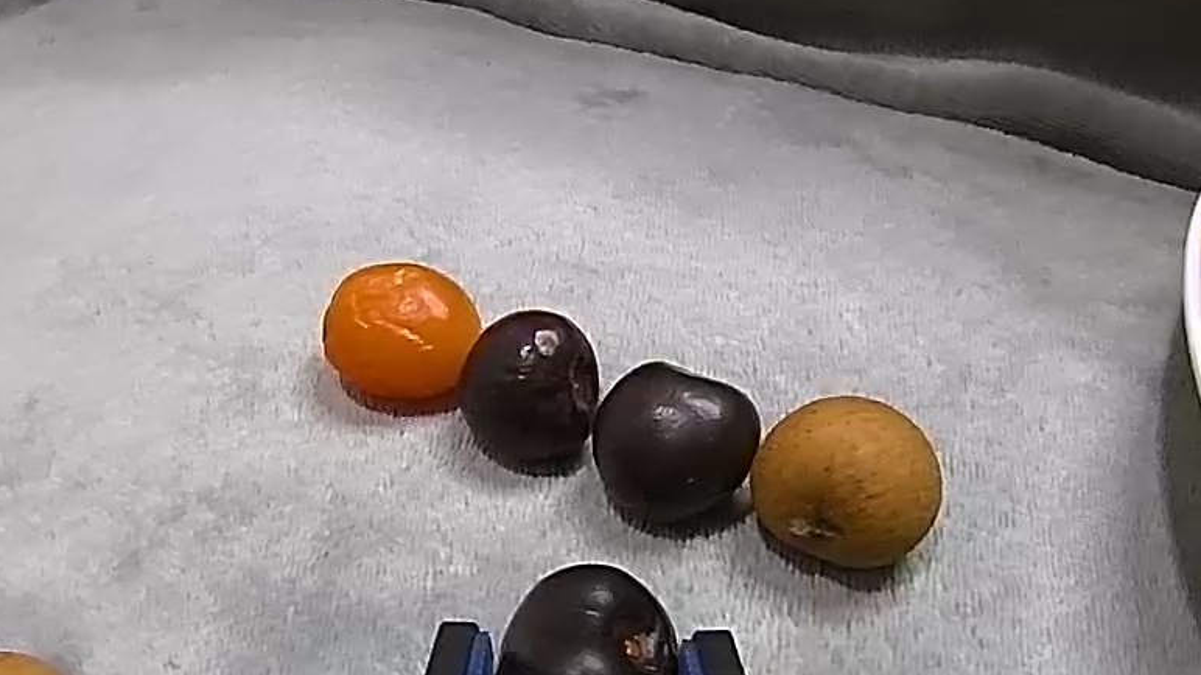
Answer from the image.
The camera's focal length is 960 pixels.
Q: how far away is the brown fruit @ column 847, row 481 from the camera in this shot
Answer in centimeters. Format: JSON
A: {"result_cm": 12.8}
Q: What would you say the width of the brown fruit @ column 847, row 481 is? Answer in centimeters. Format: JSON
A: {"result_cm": 2.7}
